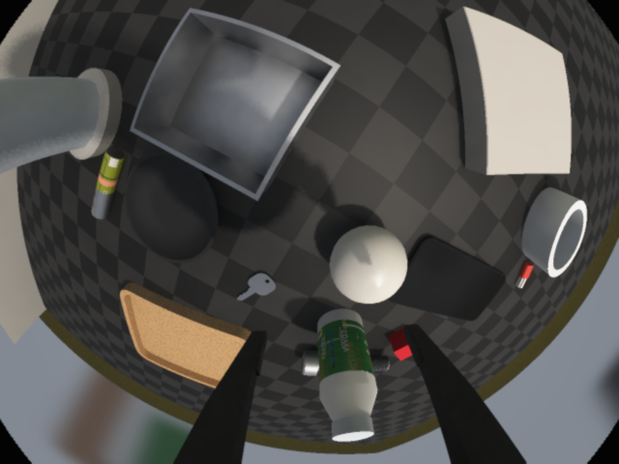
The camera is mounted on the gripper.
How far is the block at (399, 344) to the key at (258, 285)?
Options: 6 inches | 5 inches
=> 6 inches
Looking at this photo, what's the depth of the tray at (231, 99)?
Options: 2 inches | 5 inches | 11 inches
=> 5 inches
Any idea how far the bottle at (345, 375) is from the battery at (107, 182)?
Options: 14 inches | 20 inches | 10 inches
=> 10 inches
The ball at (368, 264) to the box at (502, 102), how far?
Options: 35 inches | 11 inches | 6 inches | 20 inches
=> 6 inches
